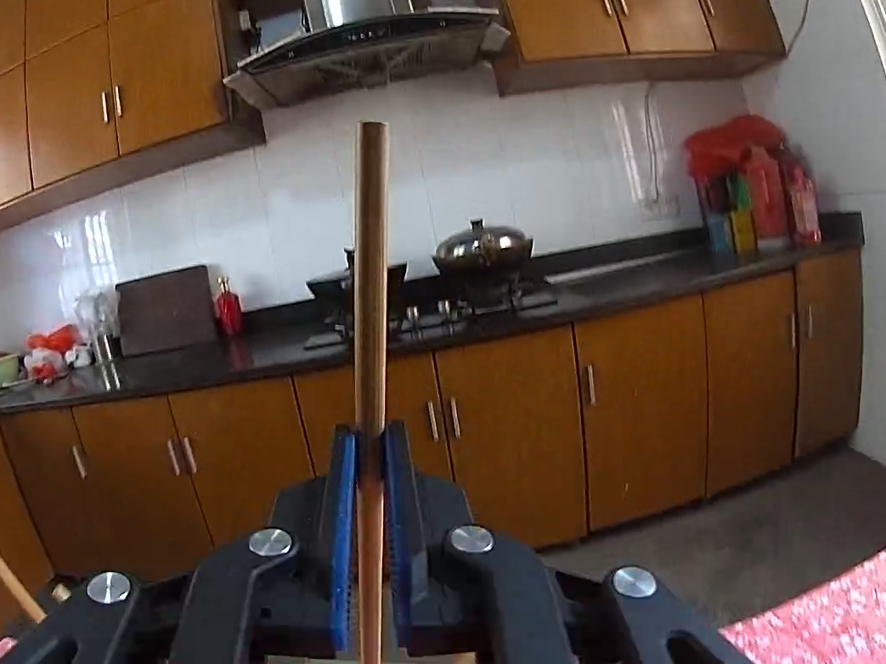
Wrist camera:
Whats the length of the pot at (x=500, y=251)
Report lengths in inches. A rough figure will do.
I make the pot at (x=500, y=251) about 11 inches.
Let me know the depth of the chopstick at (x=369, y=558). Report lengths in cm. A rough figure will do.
Approximately 11 centimetres.
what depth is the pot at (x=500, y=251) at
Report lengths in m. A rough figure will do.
Close to 1.46 metres.
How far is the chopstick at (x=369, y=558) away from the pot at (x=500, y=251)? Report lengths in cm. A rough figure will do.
I'd say 142 centimetres.
